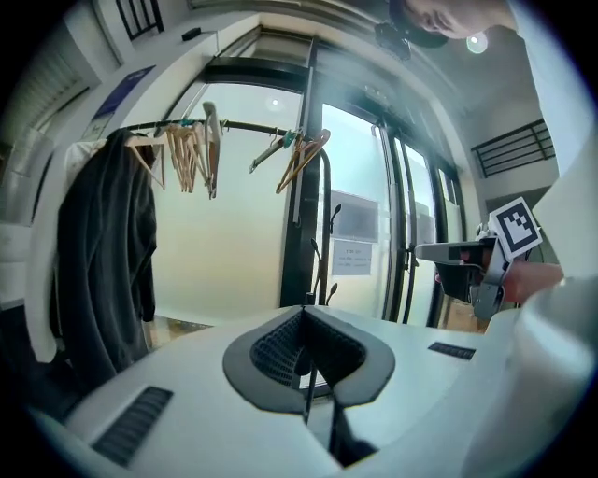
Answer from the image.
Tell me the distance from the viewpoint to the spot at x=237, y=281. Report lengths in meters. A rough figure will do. Roughly 0.67 m.
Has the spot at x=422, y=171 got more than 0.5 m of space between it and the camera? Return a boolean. true
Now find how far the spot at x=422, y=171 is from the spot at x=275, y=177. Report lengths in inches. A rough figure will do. roughly 64 in
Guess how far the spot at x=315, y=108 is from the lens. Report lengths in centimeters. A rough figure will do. 86 cm.
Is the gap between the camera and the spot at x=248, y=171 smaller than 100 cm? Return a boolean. true
